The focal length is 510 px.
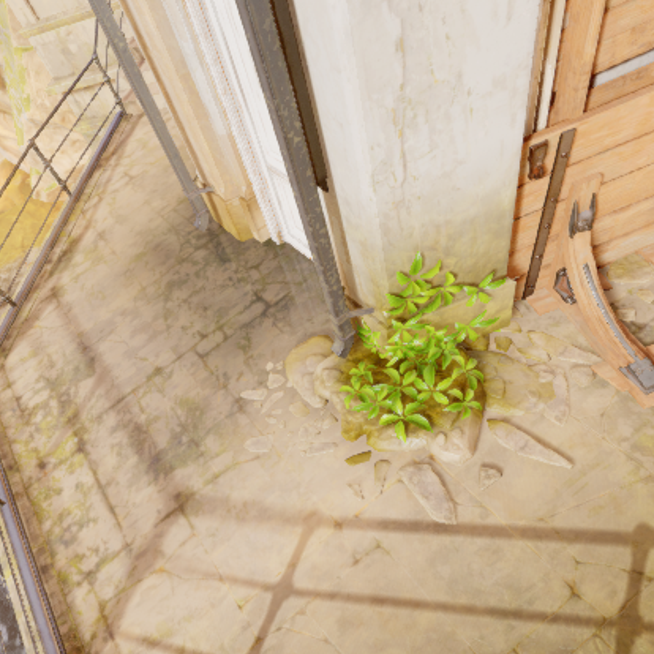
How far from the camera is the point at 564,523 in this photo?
3.64 meters

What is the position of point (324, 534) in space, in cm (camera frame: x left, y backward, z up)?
(3, -387, -167)

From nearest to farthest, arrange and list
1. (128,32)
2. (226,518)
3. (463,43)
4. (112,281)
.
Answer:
(463,43)
(226,518)
(112,281)
(128,32)

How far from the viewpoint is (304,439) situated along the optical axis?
444 centimetres

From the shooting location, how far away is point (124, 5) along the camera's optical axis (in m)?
4.79

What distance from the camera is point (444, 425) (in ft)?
13.5

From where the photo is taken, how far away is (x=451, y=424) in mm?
4098

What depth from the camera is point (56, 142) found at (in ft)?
63.3

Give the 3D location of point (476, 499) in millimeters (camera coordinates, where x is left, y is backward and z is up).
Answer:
(-1107, -3851, -1329)

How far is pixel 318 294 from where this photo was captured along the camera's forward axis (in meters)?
5.53

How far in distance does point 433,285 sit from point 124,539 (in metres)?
3.42

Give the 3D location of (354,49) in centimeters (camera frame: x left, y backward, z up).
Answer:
(-10, -272, 132)

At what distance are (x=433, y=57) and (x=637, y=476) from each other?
3.07 meters

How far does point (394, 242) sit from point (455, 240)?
488 mm

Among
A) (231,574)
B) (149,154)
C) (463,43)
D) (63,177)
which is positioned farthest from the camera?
(63,177)

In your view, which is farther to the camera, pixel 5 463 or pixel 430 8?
pixel 5 463

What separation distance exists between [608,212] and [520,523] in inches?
101

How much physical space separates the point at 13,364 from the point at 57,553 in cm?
278

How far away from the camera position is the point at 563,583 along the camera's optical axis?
340 cm

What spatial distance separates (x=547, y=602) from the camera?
10.9 ft

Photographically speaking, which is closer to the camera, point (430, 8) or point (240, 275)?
point (430, 8)

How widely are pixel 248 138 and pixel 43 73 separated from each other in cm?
1597

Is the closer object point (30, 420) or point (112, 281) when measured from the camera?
point (30, 420)
